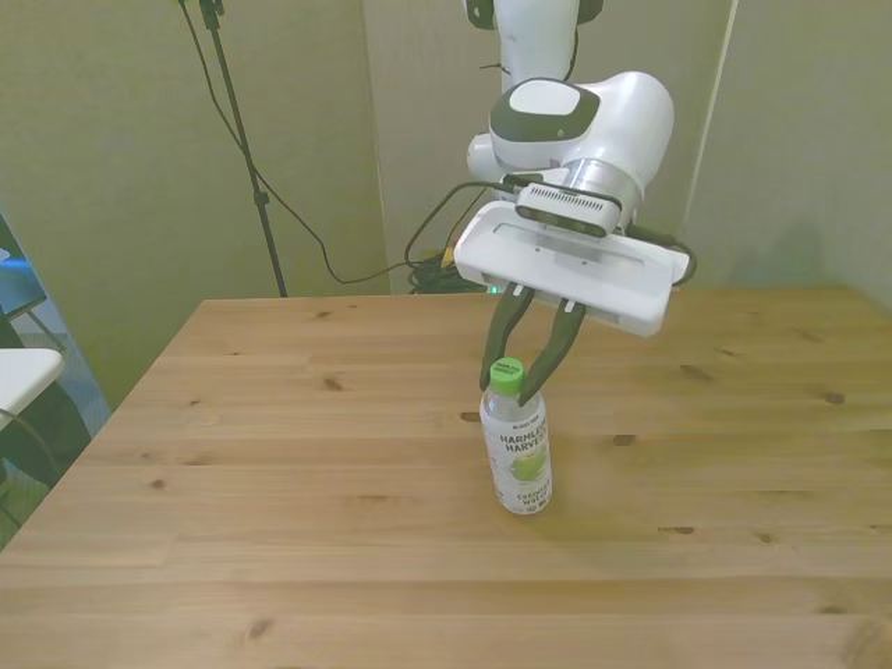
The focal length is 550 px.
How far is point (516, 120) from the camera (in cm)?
52.5
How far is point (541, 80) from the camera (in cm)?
53.6
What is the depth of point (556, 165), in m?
0.54
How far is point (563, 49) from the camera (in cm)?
66.3
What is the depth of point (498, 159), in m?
0.57
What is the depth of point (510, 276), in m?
0.50
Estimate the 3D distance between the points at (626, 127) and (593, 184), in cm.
7.0
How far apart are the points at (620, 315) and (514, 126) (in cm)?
21.3
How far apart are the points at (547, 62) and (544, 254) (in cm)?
31.5
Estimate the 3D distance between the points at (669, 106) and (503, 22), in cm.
25.0
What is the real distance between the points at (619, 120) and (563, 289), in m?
0.17
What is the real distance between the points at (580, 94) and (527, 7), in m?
0.19
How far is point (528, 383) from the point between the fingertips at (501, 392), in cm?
2.8
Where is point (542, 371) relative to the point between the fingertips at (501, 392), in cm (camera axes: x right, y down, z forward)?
3.5, -1.9, -0.9
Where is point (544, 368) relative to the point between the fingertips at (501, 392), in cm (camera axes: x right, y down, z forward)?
3.6, -2.1, -1.0
